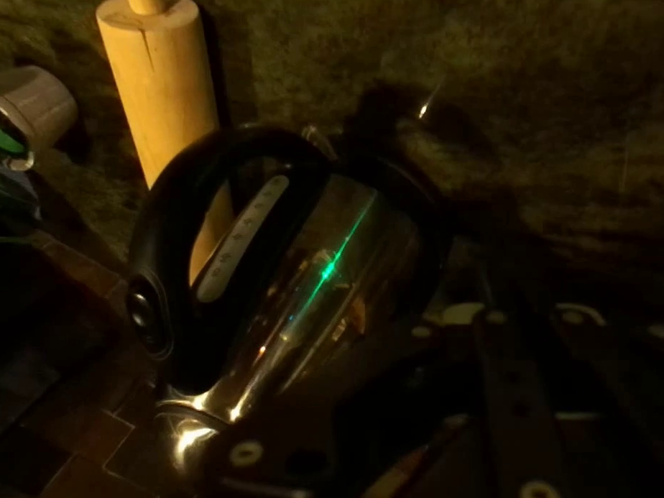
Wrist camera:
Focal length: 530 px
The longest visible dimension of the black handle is 135 millimeters.
